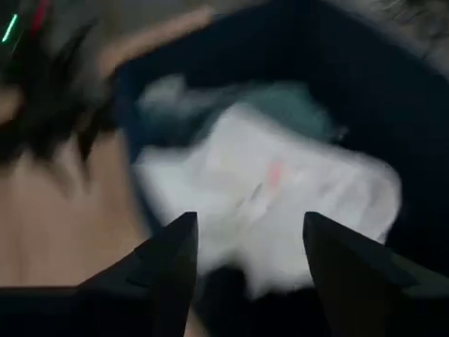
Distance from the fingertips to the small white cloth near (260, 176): 20.1 centimeters.
